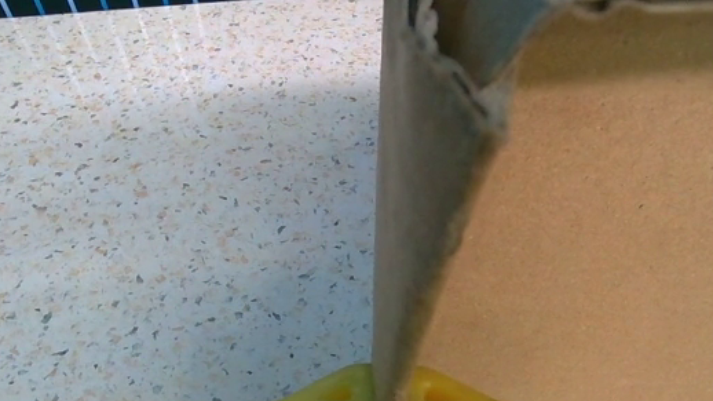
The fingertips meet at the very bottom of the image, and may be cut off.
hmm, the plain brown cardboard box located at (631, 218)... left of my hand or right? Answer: right
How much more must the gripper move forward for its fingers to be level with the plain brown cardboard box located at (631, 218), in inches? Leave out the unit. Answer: 1.4
